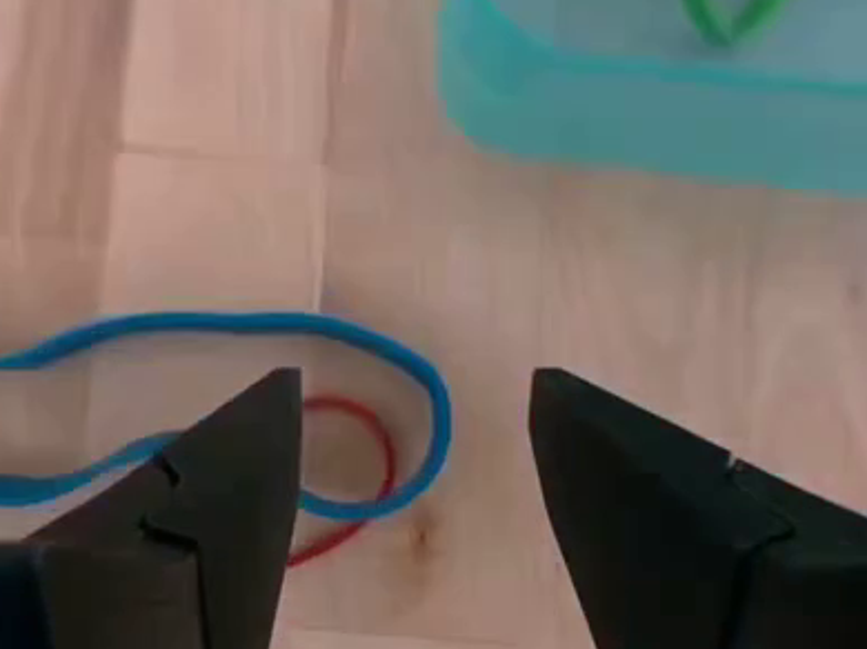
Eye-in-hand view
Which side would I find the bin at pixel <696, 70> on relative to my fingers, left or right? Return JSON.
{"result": "right"}
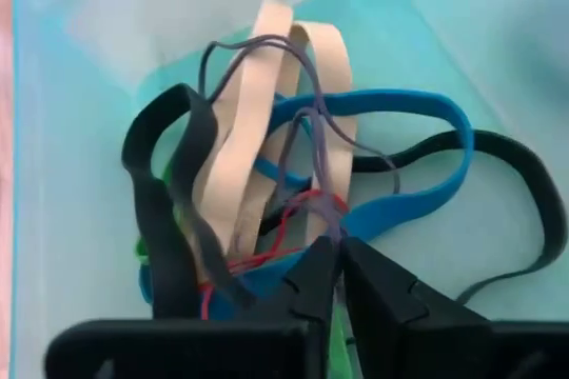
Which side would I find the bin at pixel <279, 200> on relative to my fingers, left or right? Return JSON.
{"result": "left"}
